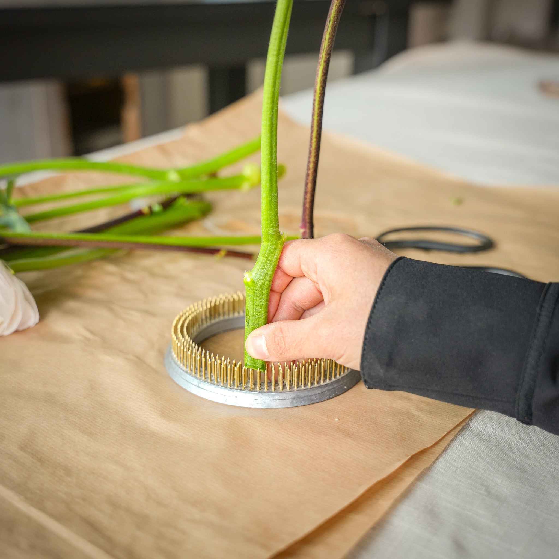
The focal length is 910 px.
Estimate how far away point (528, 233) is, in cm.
82.7
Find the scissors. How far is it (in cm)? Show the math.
Position in the image: (446, 246)
Edges: (380, 233), (525, 275)
Size in pixels = sqrt((525 - 380)**2 + (275 - 233)**2) = 151 px
Physical size ~ 12.6 cm
Depth = focal length * physical size / size in pixels = 910 * 12.6 / 151 = 75.9 cm
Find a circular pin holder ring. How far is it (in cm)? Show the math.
Position in the image: (240, 376)
Edges: (171, 338), (338, 394)
Size in pixels = sqrt((338 - 171)**2 + (394 - 338)**2) = 176 px
Physical size ~ 10.4 cm
Depth = focal length * physical size / size in pixels = 910 * 10.4 / 176 = 53.8 cm
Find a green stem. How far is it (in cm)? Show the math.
Position in the image: (149, 192)
Edges: (24, 216), (259, 175)
Size in pixels = sqrt((259 - 24)**2 + (216 - 175)**2) = 239 px
Physical size ~ 19.9 cm
Depth = focal length * physical size / size in pixels = 910 * 19.9 / 239 = 75.8 cm
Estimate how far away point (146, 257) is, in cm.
76.0
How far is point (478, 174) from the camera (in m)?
1.030
